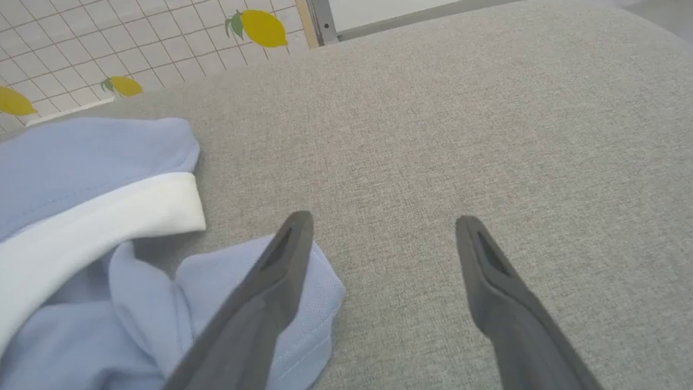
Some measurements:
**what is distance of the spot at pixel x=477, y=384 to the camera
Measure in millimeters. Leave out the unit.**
129

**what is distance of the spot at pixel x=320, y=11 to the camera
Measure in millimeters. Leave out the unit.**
918

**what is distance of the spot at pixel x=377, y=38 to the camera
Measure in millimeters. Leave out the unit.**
330

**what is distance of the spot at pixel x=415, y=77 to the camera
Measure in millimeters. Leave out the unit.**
268

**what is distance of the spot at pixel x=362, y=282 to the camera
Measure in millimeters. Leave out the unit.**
164

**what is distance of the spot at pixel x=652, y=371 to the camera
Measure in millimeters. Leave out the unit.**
124

